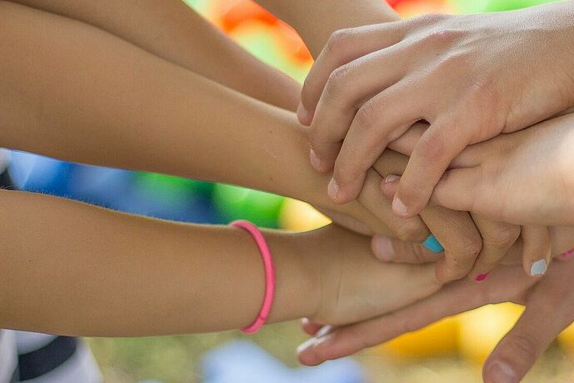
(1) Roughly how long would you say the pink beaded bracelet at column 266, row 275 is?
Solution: around 54 millimeters
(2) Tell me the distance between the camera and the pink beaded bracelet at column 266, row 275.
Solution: Roughly 798 millimeters from the viewpoint.
